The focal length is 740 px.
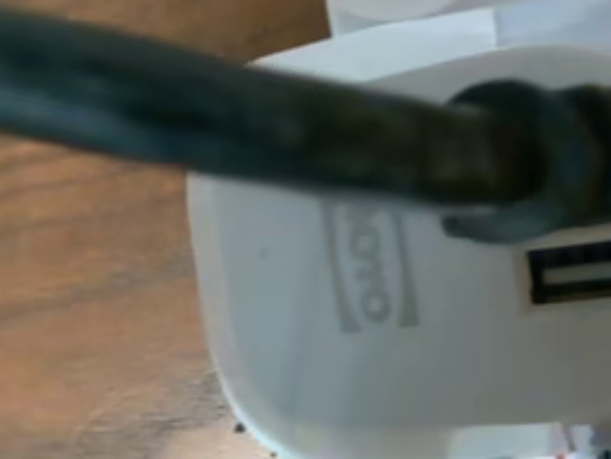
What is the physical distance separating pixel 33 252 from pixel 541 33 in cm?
12.4

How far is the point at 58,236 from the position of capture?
0.160m

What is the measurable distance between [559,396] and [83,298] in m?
0.112

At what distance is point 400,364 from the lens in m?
0.079

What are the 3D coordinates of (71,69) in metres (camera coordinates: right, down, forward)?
(-0.009, -0.006, 0.026)

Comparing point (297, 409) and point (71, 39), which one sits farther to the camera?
point (297, 409)

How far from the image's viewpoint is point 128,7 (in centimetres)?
15.1

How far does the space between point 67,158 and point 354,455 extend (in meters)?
0.102

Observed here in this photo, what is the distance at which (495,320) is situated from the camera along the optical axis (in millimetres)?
76

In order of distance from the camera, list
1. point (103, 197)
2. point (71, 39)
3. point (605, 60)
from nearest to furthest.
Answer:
point (71, 39), point (605, 60), point (103, 197)

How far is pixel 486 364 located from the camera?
0.077 meters

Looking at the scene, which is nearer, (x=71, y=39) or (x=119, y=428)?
(x=71, y=39)

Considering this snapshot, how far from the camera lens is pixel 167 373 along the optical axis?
155 mm

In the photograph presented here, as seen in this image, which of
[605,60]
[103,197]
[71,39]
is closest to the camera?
[71,39]

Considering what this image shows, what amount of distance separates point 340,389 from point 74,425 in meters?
0.102

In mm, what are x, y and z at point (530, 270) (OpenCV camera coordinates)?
(21, 4, 75)

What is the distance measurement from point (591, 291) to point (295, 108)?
5.3cm

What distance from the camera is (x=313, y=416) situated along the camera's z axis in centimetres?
8.4

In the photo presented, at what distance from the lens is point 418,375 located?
79 millimetres

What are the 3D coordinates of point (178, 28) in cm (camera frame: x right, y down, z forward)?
(-2.6, -4.1, 14.8)

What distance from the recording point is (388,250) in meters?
0.078

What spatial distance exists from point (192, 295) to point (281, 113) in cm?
12.5
